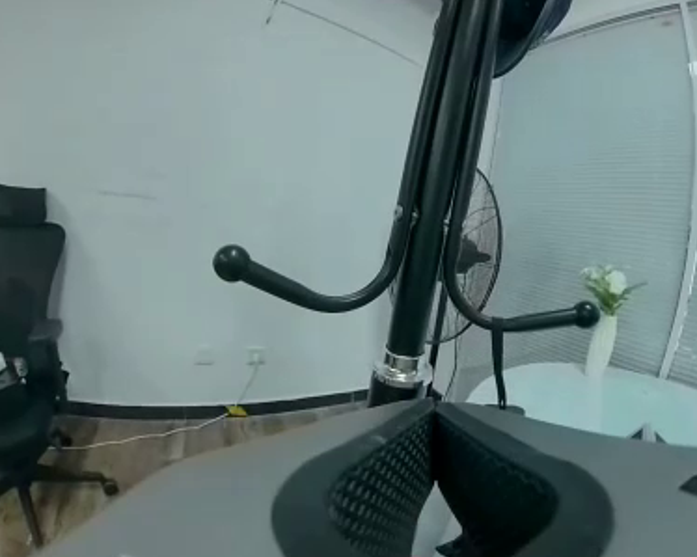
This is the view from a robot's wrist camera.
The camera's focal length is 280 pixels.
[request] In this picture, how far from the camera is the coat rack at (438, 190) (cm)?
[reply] 19.9 centimetres
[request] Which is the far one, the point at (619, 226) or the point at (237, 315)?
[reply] the point at (237, 315)
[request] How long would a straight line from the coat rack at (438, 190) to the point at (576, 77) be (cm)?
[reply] 163.4 centimetres
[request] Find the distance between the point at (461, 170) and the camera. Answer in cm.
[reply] 19.4 centimetres
